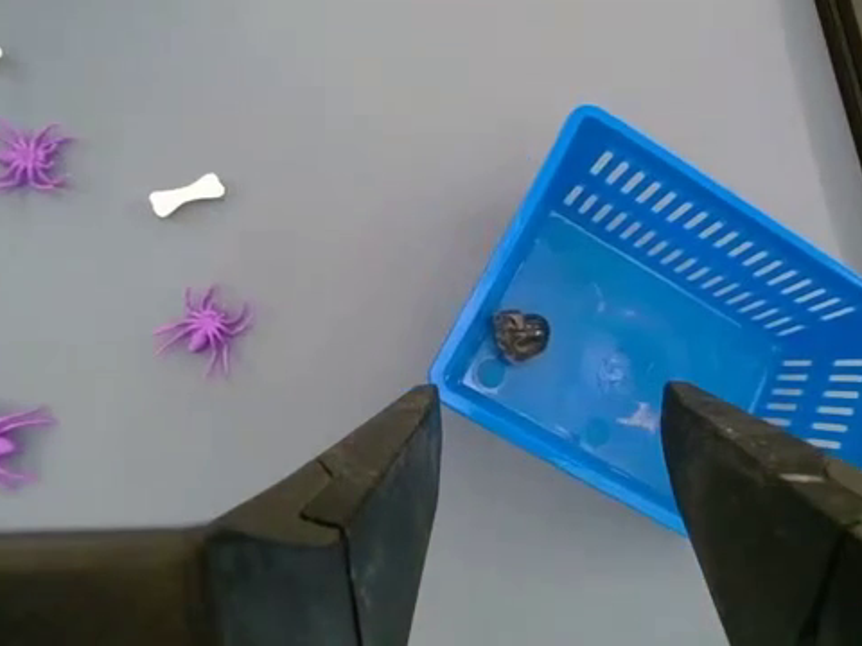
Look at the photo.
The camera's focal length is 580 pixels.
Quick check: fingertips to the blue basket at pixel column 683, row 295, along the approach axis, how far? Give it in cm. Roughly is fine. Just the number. 15
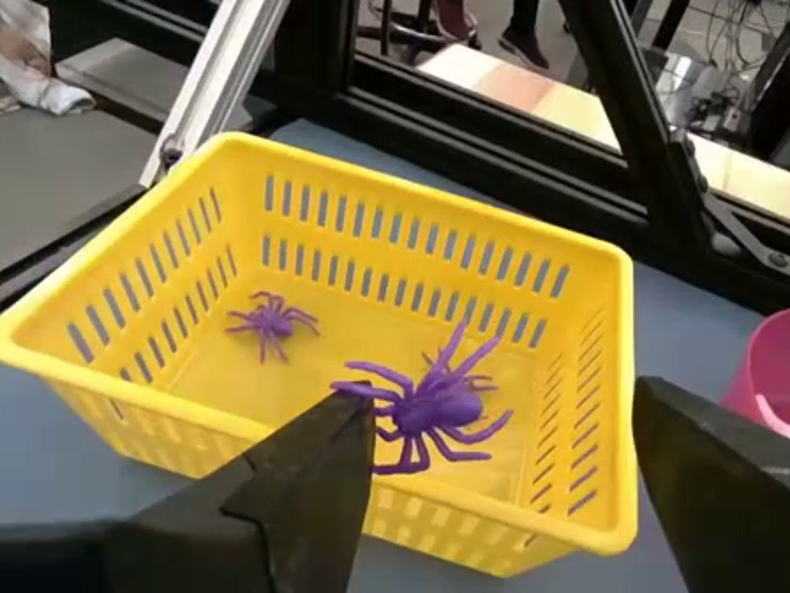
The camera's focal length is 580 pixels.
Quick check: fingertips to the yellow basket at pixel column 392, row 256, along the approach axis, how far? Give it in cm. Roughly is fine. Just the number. 12
